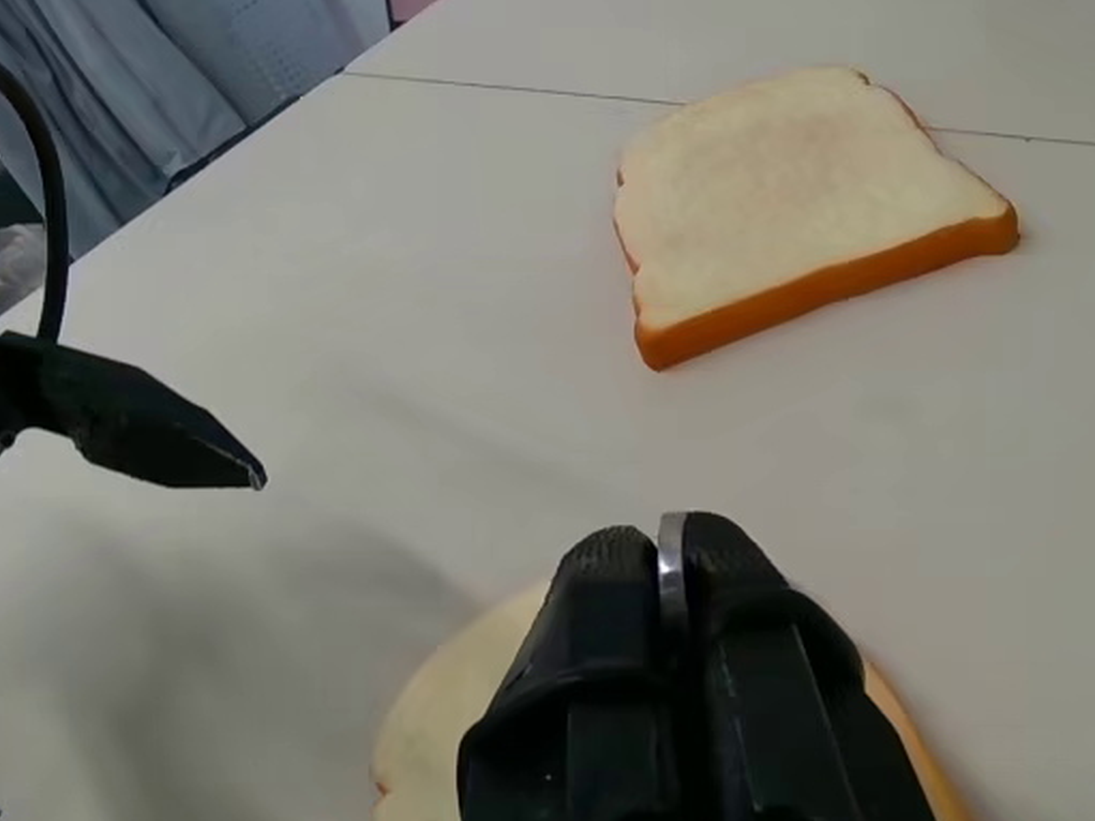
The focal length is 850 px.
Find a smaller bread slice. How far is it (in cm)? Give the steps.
Pixel: (796, 193)
Edges: (627, 253), (935, 147)
Size in pixels = √((935 − 627)² + (253 − 147)²) = 326 px
Physical size ≈ 9.8 cm
Depth = focal length × physical size ÷ size in pixels = 850 × 9.8 ÷ 326 = 25.6 cm
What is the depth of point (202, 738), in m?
0.228
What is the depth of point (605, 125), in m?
0.380
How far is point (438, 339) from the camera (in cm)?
31.5
